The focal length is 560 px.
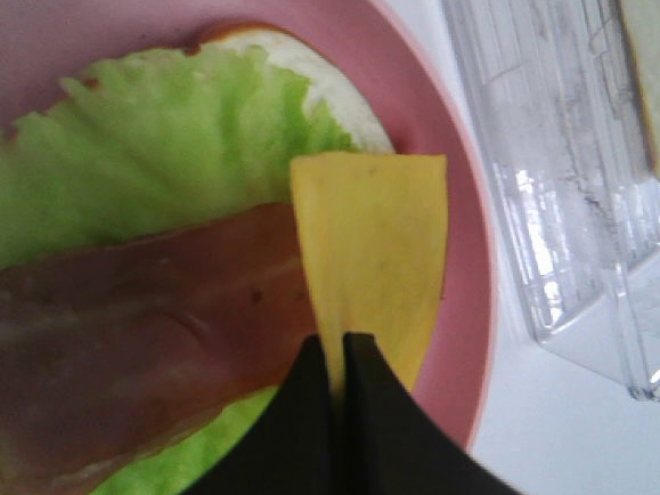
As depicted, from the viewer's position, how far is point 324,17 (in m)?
0.15

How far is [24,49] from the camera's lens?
12.7cm

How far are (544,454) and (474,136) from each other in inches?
5.68

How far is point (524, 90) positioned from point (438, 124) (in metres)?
0.08

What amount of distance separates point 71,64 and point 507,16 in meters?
0.16

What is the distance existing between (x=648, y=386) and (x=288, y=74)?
0.545 feet

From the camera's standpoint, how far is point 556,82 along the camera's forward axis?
0.761 ft

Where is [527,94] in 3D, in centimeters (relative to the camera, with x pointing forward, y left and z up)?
(22.4, -7.9, 6.2)

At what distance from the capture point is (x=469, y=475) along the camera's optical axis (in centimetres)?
7.0

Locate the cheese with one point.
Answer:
[372,253]

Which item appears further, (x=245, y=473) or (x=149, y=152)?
(x=149, y=152)

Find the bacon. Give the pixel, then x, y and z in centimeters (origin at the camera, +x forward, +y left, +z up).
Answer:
[133, 343], at (12.2, 4.2, -2.1)

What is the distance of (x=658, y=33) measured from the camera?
0.781 feet

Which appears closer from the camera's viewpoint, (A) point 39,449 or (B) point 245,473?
(B) point 245,473

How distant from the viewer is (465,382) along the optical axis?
187 millimetres

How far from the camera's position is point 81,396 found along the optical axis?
0.12 meters

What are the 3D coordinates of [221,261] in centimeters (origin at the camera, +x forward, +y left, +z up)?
(13.2, 2.5, -0.3)

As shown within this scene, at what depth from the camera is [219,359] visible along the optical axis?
0.435ft
